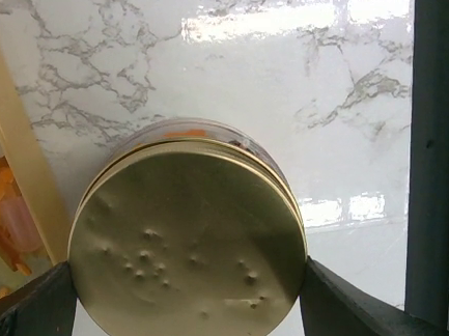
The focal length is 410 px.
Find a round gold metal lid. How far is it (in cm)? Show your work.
Location: (188, 249)
Edges: (68, 250), (305, 250)
Apparent span = 305 - 68 = 237 px
Real span ≈ 7.8 cm
Depth = focal length × real span / apparent span = 410 × 7.8 / 237 = 13.5 cm
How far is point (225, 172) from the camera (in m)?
0.123
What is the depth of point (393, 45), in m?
0.195
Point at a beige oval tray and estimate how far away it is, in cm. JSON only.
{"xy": [1, 124], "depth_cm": 16.0}
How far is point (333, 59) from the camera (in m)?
0.196
